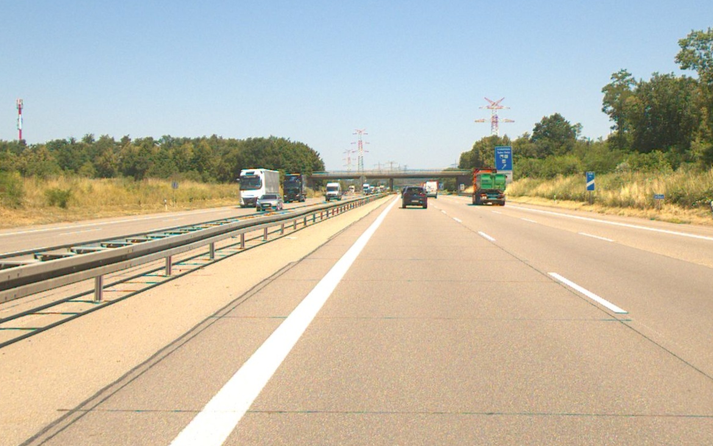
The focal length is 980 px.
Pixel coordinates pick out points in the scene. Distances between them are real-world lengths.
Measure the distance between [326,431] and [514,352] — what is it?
3500 millimetres

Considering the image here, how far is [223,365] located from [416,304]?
482 centimetres

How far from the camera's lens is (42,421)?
6.69 m

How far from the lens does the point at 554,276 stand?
17.5 meters

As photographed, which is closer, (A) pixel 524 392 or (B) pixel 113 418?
(B) pixel 113 418

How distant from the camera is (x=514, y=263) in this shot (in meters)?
19.9

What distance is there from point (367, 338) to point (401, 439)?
419 cm

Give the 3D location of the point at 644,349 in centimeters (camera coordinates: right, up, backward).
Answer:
(277, -117, -937)

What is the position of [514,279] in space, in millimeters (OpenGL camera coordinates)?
(2711, -922, -16749)

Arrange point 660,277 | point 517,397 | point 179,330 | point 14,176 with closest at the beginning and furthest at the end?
1. point 517,397
2. point 179,330
3. point 660,277
4. point 14,176

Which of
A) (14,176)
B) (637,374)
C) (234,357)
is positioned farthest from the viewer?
(14,176)

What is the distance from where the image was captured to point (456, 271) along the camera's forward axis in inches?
716

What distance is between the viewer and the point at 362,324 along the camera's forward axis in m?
11.2

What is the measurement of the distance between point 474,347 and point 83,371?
3622mm

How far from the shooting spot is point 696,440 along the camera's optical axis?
234 inches

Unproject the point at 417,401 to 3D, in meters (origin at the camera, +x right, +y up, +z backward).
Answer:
(0.44, -1.23, -7.18)

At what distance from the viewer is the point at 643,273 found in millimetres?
17925

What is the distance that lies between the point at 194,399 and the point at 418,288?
26.8 ft

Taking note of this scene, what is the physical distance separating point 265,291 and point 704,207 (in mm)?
40960

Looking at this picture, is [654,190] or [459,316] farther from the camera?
[654,190]

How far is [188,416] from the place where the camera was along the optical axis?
679 cm

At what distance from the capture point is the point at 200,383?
7.93 metres

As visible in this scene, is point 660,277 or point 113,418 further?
point 660,277
